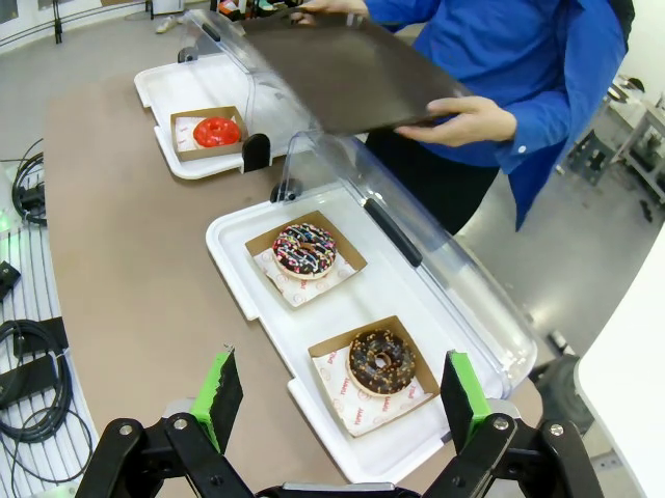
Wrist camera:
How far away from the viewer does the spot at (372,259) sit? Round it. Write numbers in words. Sixty-one centimetres.
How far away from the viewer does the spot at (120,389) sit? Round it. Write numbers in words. Forty-one centimetres.
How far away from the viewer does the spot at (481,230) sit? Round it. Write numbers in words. Two hundred ten centimetres.
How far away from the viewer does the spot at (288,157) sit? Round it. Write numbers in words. Fifty-four centimetres.
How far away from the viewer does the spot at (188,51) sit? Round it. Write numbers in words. Eighty-two centimetres.
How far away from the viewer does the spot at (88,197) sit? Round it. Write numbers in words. Fifty-eight centimetres.
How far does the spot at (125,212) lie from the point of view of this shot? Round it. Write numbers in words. Fifty-seven centimetres.
